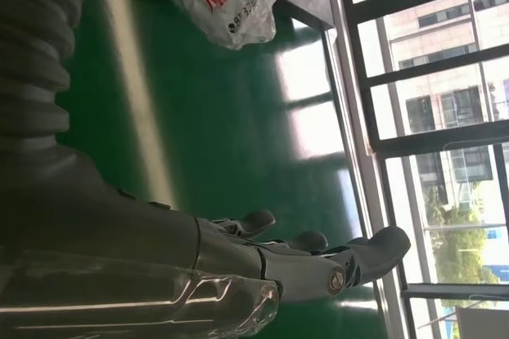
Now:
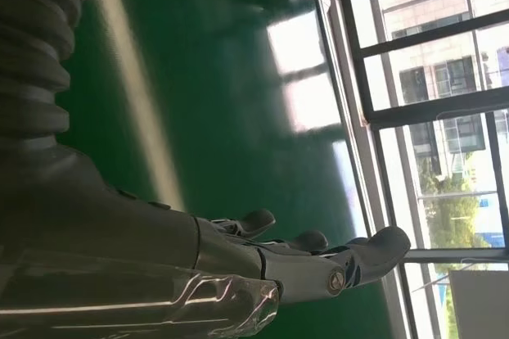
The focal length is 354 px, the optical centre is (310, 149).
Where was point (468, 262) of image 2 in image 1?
[476, 299]
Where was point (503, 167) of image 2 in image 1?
out of view
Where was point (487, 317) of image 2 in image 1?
out of view
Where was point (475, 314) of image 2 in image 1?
out of view
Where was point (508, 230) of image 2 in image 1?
out of view
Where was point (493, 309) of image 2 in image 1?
out of view
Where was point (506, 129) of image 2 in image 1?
out of view
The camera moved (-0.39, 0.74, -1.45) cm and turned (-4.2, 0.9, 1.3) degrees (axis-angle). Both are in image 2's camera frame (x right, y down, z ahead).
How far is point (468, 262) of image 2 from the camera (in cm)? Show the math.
Match in image 1: (476, 299)
Lens distortion: small
Corrected for the turn = (476, 299) rotated by (4.2, -0.9, -1.3) degrees = (468, 265)
Shift in y = 265 - 262 = 3 px, too small to triangulate
Depth ≈ 300.8 cm
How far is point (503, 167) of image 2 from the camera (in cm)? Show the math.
Match in image 1: out of view, so can't triangulate
Depth ≈ 284.7 cm
